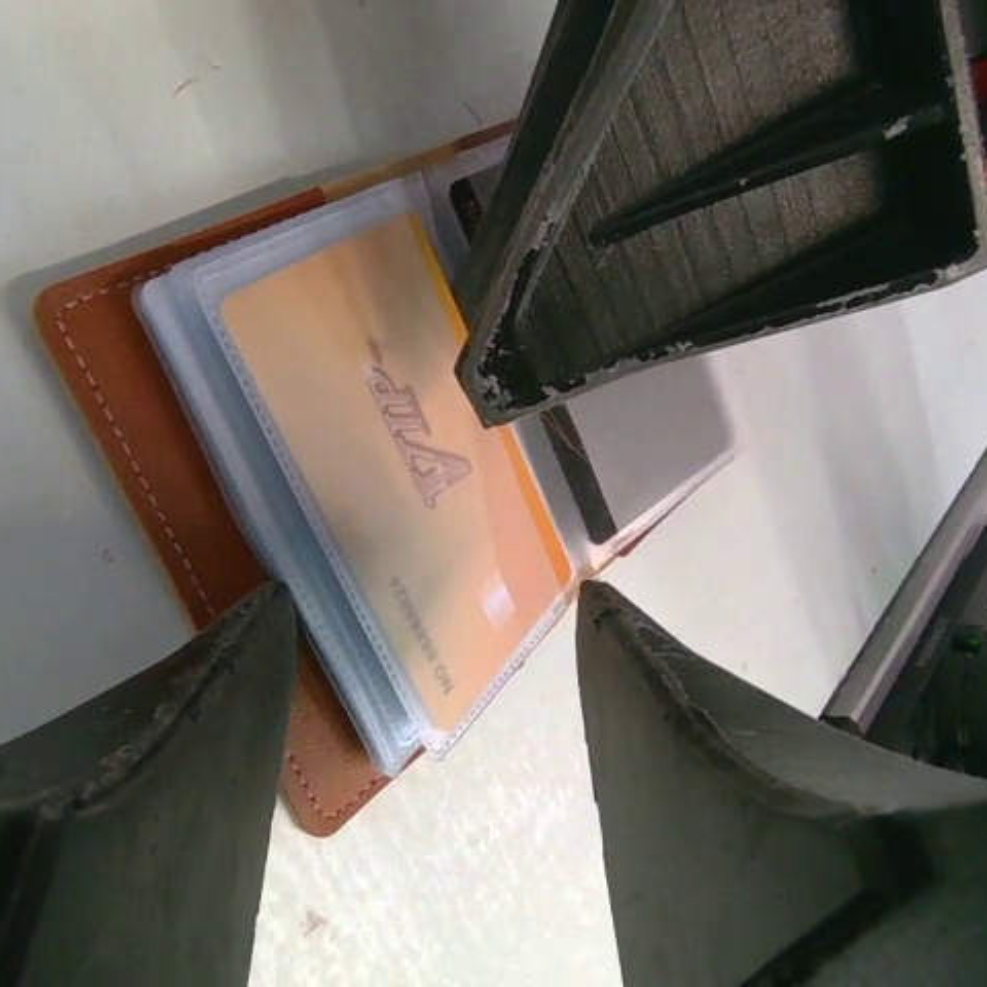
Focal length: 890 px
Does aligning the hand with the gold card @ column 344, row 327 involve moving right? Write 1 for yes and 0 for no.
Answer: 0
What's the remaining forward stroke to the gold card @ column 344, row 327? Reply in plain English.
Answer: The gripper's remaining advance to be level with the gold card @ column 344, row 327 is 4.1 centimetres.
